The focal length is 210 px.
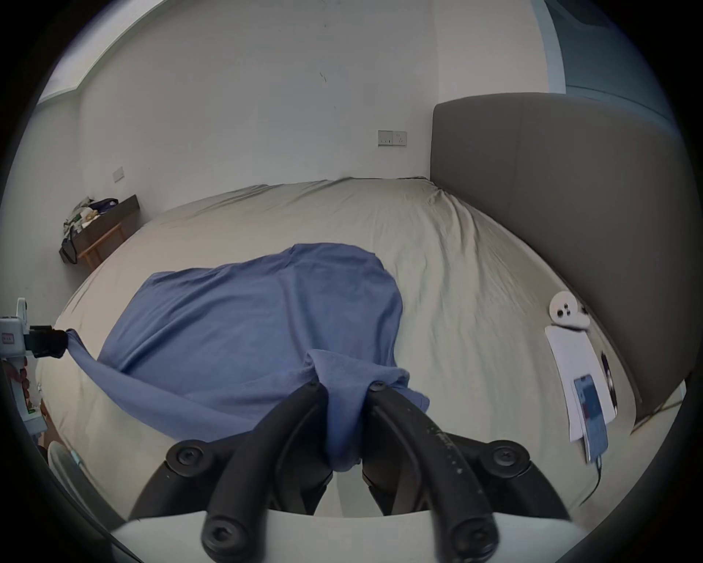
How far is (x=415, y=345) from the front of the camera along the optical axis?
282 millimetres

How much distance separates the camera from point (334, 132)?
1.008 metres

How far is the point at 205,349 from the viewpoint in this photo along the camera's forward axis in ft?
0.894

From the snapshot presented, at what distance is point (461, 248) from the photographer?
487mm

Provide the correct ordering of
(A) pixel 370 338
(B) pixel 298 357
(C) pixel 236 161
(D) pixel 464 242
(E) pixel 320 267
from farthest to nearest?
(C) pixel 236 161 → (D) pixel 464 242 → (E) pixel 320 267 → (A) pixel 370 338 → (B) pixel 298 357

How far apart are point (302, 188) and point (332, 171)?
264 millimetres

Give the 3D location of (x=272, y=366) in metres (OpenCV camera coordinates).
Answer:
(-0.110, 0.116, 0.259)

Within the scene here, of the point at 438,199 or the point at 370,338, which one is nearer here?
the point at 370,338

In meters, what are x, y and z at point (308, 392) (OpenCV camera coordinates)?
(-0.019, 0.049, 0.083)

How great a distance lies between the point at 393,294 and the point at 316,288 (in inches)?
5.36

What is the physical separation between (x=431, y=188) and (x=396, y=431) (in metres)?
1.161

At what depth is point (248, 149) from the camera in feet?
3.294

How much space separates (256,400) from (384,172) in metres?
1.315

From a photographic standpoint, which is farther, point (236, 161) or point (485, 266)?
point (236, 161)

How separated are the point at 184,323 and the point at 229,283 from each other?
0.130 m

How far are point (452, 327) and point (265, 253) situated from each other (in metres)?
0.450

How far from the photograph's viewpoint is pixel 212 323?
1.033 ft

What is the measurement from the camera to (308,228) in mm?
598

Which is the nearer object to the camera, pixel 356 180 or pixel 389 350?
pixel 389 350

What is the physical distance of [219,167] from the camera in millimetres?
1040

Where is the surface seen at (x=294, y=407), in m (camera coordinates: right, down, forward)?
(-0.023, 0.050, 0.071)

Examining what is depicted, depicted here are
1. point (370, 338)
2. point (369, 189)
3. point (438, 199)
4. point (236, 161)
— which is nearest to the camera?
point (370, 338)

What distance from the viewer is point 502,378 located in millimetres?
222
